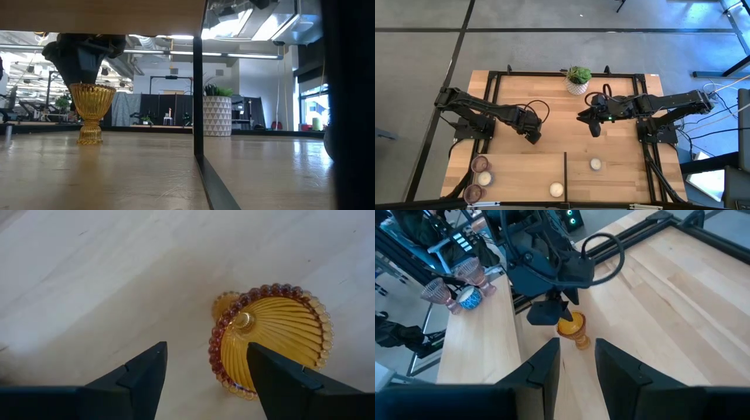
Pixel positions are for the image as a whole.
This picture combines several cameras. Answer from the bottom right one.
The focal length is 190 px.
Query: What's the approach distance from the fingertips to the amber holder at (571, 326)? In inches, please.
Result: 11.0 in.
